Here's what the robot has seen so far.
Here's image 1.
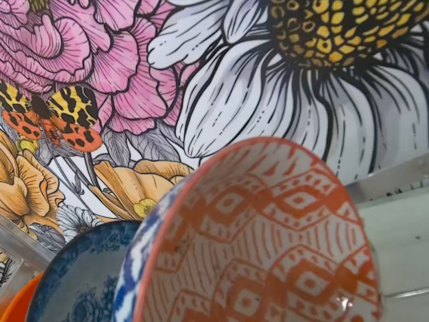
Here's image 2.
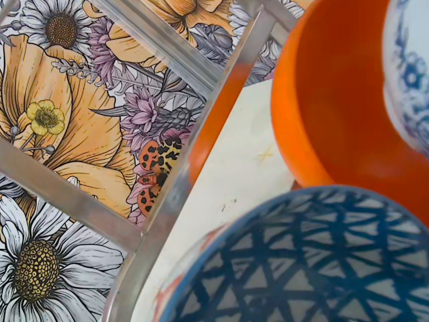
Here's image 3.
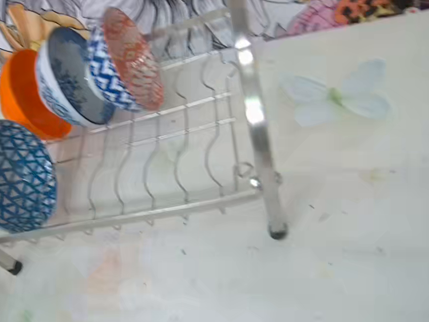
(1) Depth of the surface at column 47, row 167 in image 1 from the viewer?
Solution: 40.5cm.
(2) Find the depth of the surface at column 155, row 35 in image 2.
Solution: 60.1cm.
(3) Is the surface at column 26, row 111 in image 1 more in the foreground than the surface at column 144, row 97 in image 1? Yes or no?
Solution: No.
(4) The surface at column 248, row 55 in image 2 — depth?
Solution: 21.1cm.
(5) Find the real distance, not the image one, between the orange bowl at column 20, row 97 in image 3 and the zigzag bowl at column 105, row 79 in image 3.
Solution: 11.2cm.
